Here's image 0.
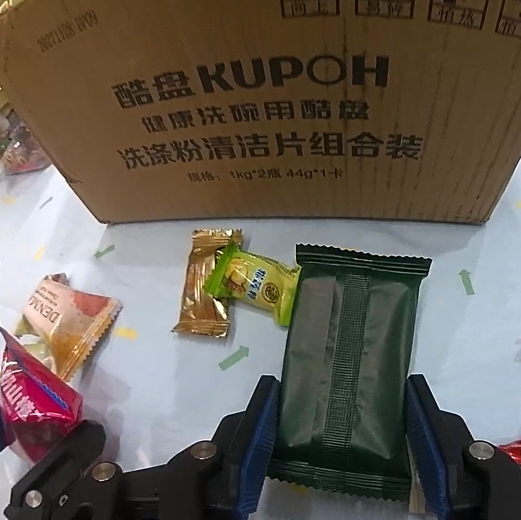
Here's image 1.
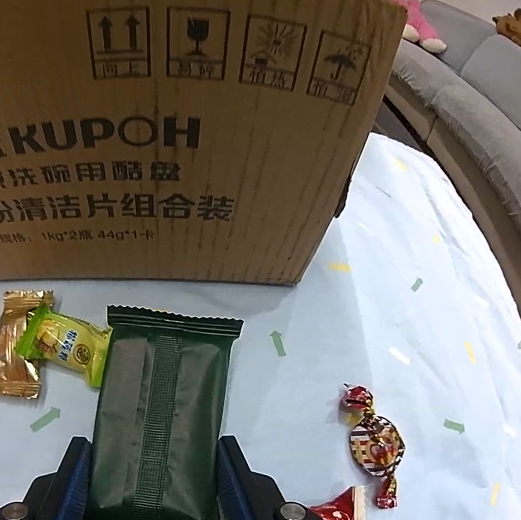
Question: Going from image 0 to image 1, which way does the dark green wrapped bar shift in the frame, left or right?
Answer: left

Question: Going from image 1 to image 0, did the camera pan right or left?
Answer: left

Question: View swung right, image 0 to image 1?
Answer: yes

